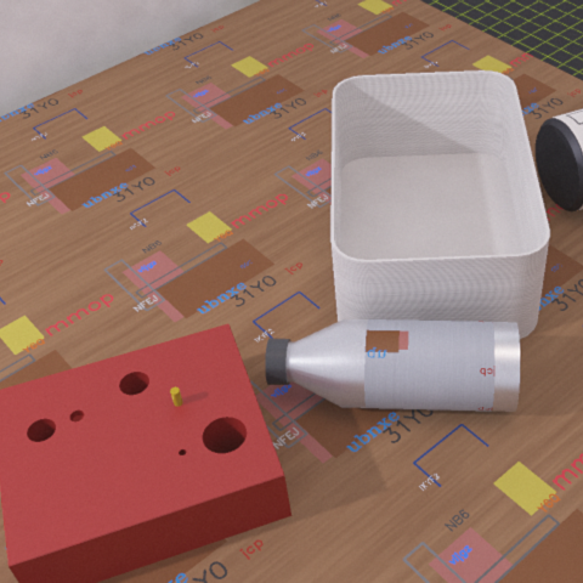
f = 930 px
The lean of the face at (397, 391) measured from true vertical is 13 deg.
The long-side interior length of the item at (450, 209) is 21 centimetres.
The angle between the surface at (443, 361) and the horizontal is 35 deg.
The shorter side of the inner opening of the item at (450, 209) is 14 centimetres.
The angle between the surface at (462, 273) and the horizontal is 90 deg.
